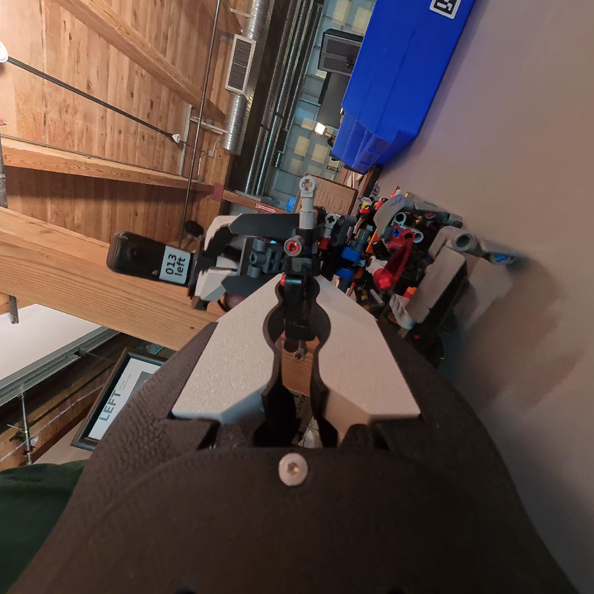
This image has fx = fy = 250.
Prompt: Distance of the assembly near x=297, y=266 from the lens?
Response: 11.4 centimeters

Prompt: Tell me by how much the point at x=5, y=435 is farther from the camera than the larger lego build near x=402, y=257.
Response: 236.7 centimeters

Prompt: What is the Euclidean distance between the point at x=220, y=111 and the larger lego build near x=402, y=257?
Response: 544.5 centimeters

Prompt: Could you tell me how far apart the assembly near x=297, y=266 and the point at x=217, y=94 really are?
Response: 589.2 centimeters

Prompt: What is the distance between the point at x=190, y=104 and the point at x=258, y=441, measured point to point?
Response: 527.9 centimeters

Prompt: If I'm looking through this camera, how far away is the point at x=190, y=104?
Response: 404.2 centimeters

